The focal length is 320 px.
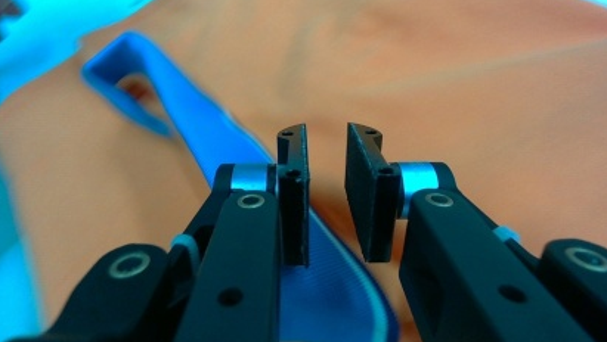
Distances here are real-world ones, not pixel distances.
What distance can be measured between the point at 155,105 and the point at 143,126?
0.017 m

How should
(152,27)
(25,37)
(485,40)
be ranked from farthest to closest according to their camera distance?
(25,37), (152,27), (485,40)

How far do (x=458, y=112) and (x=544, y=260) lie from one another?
0.116 metres

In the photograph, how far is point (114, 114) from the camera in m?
0.221

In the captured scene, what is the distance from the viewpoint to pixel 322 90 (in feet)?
0.625

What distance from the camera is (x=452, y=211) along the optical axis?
7.2cm

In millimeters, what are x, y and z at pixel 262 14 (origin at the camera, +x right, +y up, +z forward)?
(-33, 124, 250)

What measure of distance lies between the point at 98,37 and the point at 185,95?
16.1 cm

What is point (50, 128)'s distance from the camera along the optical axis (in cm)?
22.8

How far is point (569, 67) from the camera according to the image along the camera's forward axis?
164 mm

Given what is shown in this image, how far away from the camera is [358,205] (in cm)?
10.3

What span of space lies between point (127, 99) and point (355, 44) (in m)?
0.160

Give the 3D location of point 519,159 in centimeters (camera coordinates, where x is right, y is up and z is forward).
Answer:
(9.7, 0.5, 14.4)

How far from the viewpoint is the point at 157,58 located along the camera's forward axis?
214 millimetres

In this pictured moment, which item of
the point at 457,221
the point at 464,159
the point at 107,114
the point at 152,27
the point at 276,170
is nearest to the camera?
the point at 457,221

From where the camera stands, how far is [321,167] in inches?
6.38

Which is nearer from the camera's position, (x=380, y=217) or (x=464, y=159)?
(x=380, y=217)

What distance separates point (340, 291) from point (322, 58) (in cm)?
14.9

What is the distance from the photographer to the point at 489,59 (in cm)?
17.7

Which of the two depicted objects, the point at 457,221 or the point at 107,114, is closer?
the point at 457,221

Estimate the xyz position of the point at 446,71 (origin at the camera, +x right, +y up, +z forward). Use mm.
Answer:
(80, 56, 178)

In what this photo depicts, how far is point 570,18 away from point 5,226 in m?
0.350

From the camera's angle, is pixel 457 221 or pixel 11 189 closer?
pixel 457 221
